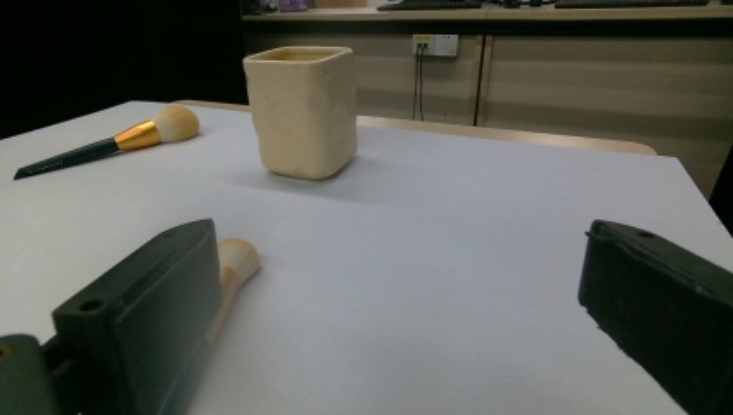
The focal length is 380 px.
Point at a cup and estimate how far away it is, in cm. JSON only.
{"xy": [301, 89], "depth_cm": 30.7}
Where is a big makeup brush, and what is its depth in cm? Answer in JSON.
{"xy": [172, 127], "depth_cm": 45.4}
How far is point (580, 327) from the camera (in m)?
0.196
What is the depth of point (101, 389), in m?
0.057
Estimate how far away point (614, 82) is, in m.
1.291
